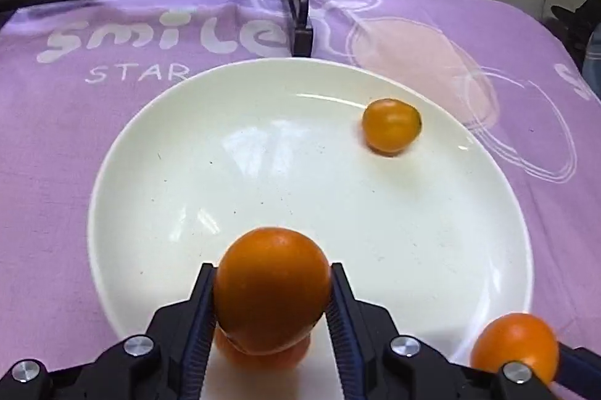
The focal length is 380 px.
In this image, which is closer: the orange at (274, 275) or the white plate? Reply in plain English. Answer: Of the orange at (274, 275) and the white plate, nearest the camera position is the orange.
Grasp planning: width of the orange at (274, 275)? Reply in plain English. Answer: The physical width of the orange at (274, 275) comes out to 34 mm.
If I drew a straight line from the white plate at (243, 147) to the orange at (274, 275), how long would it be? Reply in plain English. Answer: Straight-line distance, the white plate at (243, 147) to the orange at (274, 275): 160 mm.
